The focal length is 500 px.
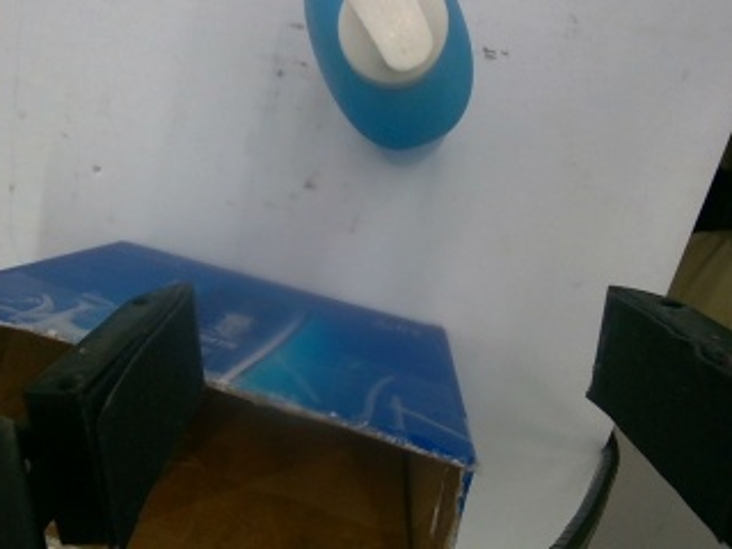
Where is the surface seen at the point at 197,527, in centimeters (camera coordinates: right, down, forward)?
(-8.6, 12.9, 24.9)

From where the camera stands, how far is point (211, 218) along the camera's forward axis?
1.158ft

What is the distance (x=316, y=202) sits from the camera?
347 mm

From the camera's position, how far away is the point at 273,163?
0.343 metres

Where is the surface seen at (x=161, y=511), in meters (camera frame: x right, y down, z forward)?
(-0.106, 0.122, 0.251)

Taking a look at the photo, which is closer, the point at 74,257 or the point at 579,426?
the point at 74,257

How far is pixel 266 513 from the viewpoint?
0.886ft

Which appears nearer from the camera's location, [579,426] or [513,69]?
[513,69]

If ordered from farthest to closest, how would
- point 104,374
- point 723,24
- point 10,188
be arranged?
point 10,188 > point 723,24 > point 104,374

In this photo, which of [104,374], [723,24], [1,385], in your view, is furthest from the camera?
[723,24]

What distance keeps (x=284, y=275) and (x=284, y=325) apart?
8.5 cm

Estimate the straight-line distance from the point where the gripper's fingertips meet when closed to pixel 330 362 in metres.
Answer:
0.142

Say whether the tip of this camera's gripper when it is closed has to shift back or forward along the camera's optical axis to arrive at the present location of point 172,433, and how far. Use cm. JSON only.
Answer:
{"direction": "back", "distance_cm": 2.6}

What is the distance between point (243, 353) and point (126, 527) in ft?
0.523

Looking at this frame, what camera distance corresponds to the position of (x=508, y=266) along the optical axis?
0.350m

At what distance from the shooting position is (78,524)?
0.067m

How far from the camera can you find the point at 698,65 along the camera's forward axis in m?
0.318

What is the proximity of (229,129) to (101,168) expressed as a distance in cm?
10.0

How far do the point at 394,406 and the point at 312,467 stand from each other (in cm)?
12.5

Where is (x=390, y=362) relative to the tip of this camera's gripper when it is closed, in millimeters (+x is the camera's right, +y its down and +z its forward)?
(7, 40, 158)

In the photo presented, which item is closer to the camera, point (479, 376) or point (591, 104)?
point (591, 104)

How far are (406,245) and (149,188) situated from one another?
7.41 inches

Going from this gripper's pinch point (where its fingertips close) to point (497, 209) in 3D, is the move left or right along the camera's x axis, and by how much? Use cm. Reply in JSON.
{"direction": "right", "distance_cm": 8.4}

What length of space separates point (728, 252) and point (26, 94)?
0.606 metres

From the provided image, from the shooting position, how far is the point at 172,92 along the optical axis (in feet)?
1.106

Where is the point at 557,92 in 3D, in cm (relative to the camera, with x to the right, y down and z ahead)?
(12.3, -11.8, 32.5)

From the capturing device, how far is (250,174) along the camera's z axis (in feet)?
1.133
